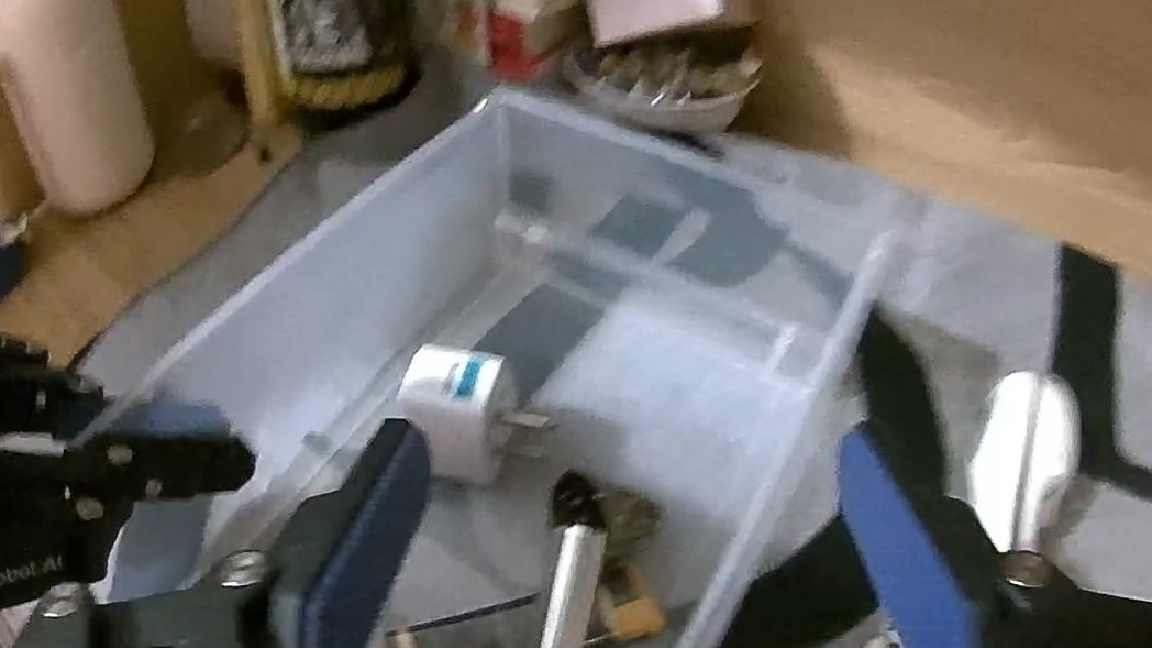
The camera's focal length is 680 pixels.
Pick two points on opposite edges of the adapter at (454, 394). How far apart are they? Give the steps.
Physical size ~ 4.6 cm
Edges: (422, 346), (502, 465)
Size in the image = sqrt((502 - 422)**2 + (465 - 346)**2) = 143 px
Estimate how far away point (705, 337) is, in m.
0.273
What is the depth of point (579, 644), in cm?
16.1
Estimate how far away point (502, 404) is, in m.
0.211
